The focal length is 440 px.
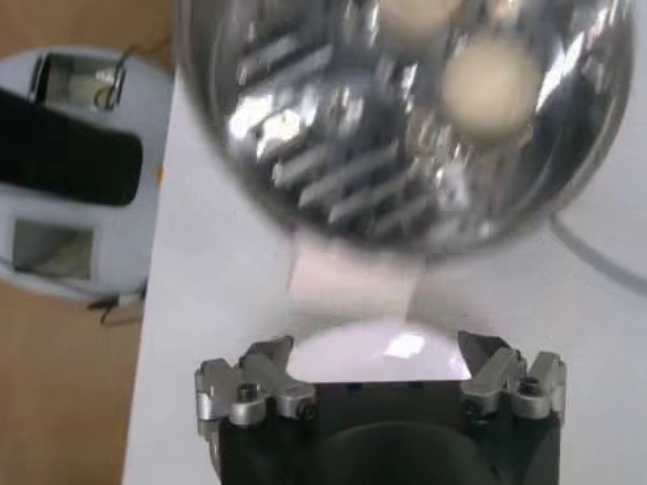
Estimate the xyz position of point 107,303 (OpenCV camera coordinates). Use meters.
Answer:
(-0.503, 0.144, 1.063)

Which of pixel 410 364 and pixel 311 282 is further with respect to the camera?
pixel 410 364

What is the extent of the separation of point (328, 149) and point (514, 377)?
0.227m

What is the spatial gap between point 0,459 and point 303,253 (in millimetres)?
1382

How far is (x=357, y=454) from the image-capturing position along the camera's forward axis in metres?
0.128

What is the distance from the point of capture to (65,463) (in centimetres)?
121.7

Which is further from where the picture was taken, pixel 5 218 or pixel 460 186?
pixel 5 218

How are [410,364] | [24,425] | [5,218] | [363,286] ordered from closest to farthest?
[363,286] < [410,364] < [5,218] < [24,425]

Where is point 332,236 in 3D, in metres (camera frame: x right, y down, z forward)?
(0.006, -0.004, 0.276)

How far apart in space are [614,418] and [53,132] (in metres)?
1.013

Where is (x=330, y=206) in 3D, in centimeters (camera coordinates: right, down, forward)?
(0.6, -2.8, 33.7)

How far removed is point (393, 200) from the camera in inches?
13.28

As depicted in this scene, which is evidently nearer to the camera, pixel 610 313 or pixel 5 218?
pixel 610 313

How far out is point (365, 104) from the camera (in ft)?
1.127

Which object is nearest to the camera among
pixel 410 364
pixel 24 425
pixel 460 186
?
pixel 460 186

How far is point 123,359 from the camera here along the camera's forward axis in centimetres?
123.8

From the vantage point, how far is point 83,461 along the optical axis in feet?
3.992

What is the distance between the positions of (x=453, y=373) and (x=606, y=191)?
281 millimetres

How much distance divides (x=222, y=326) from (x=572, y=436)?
16.10 inches

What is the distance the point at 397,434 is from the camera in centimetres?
13.6

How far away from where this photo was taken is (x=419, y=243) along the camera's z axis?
1.098ft

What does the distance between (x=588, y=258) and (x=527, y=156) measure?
8.53 inches

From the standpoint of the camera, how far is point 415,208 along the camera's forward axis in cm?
33.7
